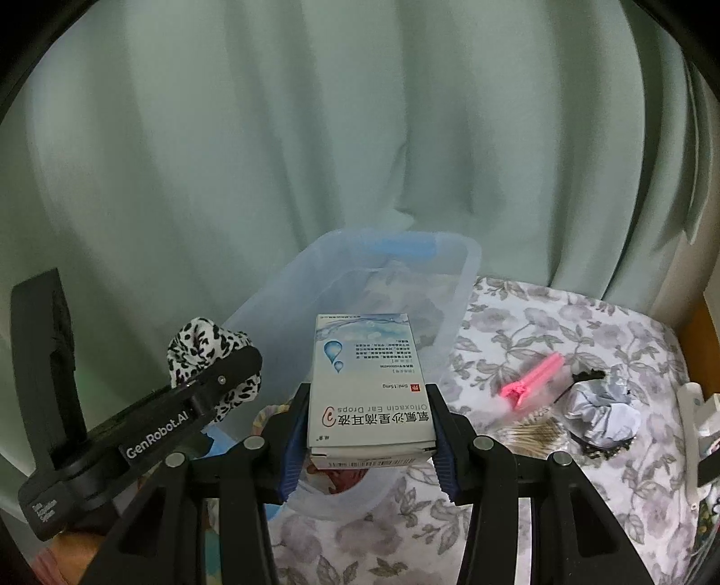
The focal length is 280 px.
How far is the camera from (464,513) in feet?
0.704

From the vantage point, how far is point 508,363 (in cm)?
34.4

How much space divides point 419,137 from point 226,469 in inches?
17.68

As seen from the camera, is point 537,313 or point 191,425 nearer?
point 191,425

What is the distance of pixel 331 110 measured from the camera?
0.314m

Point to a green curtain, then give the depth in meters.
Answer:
[315, 135], 0.351 meters

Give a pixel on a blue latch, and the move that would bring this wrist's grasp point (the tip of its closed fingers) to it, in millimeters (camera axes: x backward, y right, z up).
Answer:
[400, 247], offset (-211, 44, 124)

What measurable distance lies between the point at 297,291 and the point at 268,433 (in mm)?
265

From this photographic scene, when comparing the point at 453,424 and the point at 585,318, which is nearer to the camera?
the point at 453,424

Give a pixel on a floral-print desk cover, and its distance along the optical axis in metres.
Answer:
[562, 324], 0.369 metres

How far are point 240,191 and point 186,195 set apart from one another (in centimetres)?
7.8

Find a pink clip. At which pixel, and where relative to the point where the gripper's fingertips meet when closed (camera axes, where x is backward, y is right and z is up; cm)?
(533, 380), offset (-16.3, 21.1, -4.4)

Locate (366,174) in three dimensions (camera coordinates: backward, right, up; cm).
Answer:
(-40.0, 0.3, 22.7)

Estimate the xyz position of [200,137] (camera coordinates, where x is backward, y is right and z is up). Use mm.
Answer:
(-248, -208, 227)

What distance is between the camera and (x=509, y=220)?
373 mm

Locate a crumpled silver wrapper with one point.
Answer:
[602,414]

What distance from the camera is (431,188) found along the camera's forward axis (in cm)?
41.5

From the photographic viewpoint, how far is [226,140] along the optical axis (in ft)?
0.896

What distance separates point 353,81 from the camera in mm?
289

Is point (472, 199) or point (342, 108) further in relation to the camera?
point (472, 199)

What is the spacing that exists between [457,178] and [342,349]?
37.3 centimetres

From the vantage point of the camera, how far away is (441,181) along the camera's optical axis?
15.44 inches
